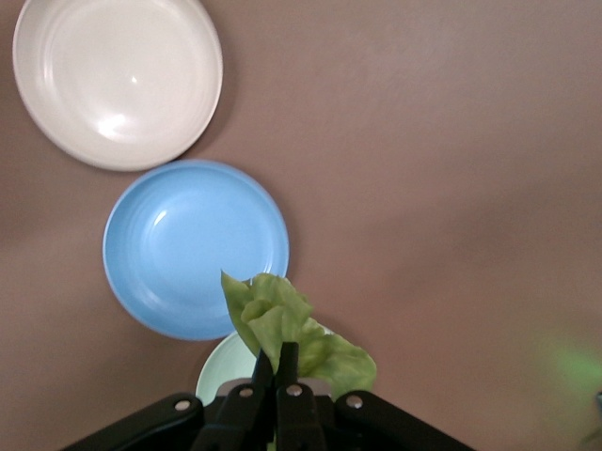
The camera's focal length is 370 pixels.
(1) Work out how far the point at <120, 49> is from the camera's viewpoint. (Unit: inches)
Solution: ~14.5 in.
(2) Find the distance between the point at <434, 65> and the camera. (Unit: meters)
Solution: ~0.404 m.
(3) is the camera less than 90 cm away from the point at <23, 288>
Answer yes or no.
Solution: Yes.
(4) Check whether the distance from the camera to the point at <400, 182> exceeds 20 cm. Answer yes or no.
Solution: Yes.
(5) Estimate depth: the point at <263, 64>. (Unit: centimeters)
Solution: ~38.8 cm.
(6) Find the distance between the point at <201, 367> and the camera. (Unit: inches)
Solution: ~16.7 in.
